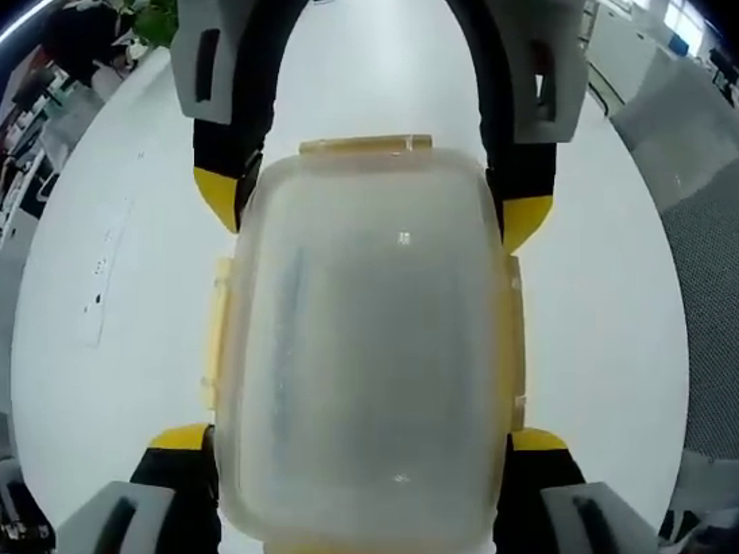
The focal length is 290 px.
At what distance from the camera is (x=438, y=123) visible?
212 millimetres

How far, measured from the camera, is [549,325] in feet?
0.487

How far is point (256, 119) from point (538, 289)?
0.174 m

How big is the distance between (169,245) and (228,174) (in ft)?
0.521

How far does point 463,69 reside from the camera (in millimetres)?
244

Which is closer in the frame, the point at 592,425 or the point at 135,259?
the point at 592,425

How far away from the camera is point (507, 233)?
0.359 ft

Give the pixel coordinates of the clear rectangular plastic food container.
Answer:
(363, 355)

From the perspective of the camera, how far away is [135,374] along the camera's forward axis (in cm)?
17.1

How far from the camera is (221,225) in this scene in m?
0.202

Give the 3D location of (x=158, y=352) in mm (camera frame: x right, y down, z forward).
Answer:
(-167, 56, 174)

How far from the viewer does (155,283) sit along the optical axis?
0.195 metres

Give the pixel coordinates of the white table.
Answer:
[621, 322]

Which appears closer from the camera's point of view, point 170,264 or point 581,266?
point 581,266

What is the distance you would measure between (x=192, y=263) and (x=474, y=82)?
315 millimetres

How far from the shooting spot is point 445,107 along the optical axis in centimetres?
22.0

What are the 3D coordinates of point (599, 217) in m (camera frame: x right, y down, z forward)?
(0.180, -0.051, 0.168)

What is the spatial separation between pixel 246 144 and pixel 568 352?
0.199m

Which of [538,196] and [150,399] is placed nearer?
[538,196]
